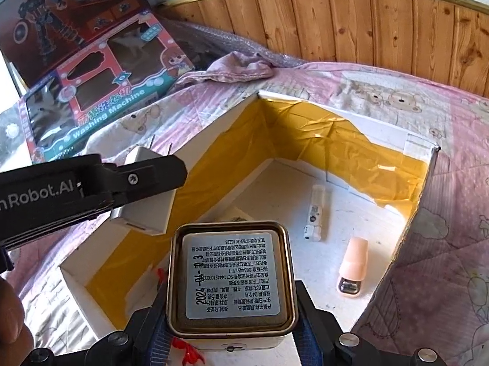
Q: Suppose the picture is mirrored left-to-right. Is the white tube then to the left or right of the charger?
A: left
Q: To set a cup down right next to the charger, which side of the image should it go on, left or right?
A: left
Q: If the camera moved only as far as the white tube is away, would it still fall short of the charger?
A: no
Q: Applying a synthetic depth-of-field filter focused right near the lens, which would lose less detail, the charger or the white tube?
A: the charger
